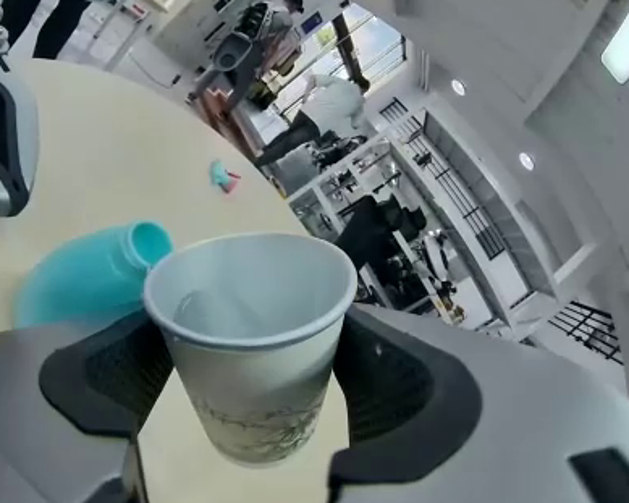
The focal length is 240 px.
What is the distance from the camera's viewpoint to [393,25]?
2.315m

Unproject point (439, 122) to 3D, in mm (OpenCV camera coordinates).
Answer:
(1135, -1035, 1886)

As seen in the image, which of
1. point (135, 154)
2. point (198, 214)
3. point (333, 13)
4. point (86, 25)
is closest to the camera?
point (135, 154)

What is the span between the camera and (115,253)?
82 mm

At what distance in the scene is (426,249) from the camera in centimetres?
206.5

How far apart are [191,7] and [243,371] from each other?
153.86 inches

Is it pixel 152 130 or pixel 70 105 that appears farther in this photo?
pixel 152 130

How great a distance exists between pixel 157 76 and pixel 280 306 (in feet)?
10.005

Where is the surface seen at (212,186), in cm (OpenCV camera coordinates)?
(-18.5, -11.4, 40.7)

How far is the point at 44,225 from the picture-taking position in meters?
0.123

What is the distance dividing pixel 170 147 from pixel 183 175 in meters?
0.060

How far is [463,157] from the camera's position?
195.9 centimetres

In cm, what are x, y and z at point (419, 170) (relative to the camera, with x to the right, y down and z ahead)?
(89.5, -62.4, 195.0)

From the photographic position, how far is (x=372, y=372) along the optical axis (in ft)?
0.309

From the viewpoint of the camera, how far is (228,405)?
8.7 centimetres

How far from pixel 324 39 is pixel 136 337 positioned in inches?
224.51

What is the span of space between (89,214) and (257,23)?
2685mm

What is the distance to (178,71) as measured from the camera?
2.313m

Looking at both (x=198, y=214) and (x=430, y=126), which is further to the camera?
(x=430, y=126)

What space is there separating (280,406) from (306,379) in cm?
1.7

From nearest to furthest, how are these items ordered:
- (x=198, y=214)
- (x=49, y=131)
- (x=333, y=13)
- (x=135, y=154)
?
1. (x=49, y=131)
2. (x=135, y=154)
3. (x=198, y=214)
4. (x=333, y=13)

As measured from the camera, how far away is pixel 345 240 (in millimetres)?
1669

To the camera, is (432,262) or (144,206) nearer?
(144,206)
